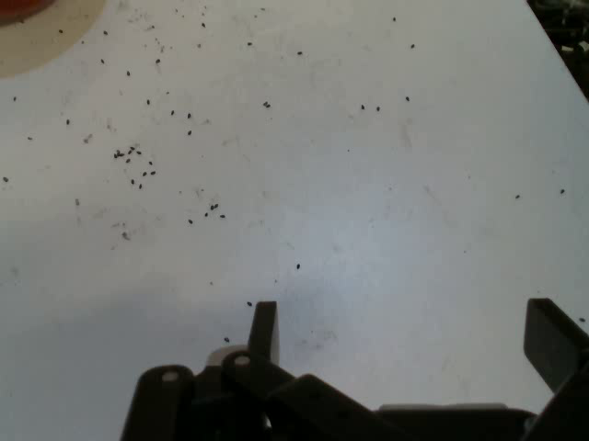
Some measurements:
18 centimetres: is the point at (443,388) farther than that from the camera? Answer: yes
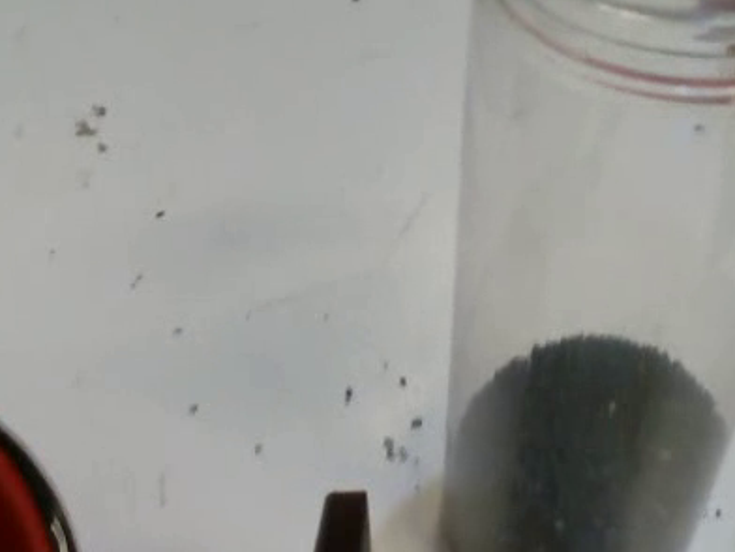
9.9 centimetres: is the point at (617,0) farther than that from the camera? Answer: yes
